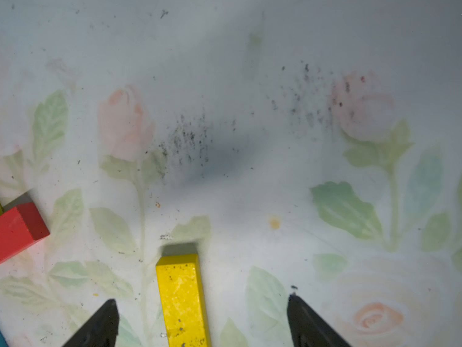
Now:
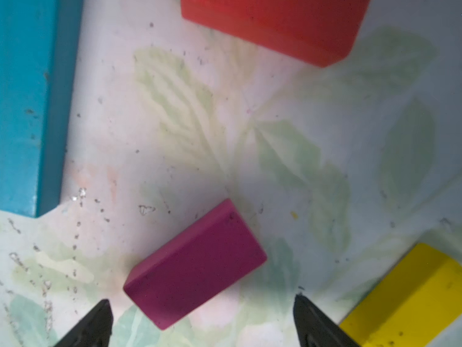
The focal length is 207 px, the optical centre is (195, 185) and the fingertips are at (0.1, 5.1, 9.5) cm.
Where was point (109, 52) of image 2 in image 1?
out of view
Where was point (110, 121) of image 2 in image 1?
[8, 315]
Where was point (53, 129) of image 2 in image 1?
out of view
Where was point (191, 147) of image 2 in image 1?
[37, 301]
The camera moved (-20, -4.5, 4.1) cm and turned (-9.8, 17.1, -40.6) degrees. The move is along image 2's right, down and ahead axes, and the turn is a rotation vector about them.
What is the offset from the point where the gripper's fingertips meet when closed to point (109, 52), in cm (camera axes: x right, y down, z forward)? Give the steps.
Match in image 1: out of view, so can't triangulate
Estimated depth ≈ 8.1 cm
Right of the camera ≈ -3.3 cm
Down from the camera ≈ -4.8 cm
From the fingertips = (right, down, depth) - fingertips = (-3.3, -4.8, 8.1) - (0.1, 5.1, 9.5) = (-3.4, -9.9, -1.4) cm
If I closed now, would that point be between the fingertips? no
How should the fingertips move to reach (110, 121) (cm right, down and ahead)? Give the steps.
Match in image 1: (8, 315)
Lens distortion: small
Corrected for the turn = (8, 315) rotated by (9.8, -17.1, 40.6) degrees = (-192, 82)
Shift in x = -192 - 110 = -302 px
Pixels from centre = -192 - 195 = -387 px
Depth = (focal length × move right - pixels from centre × move ahead) / shift = (207 × (-20) - (-387) × 4.1) / (-302) = (-4140 - (-1586.7)) / (-302) = -2553.3 / (-302) = 8.5 cm
Right of the camera ≈ -3.4 cm
Down from the camera ≈ -2.4 cm
From the fingertips = (right, down, depth) - fingertips = (-3.4, -2.4, 8.5) - (0.1, 5.1, 9.5) = (-3.5, -7.5, -1.0) cm
If I closed now, would that point be between the fingertips? no
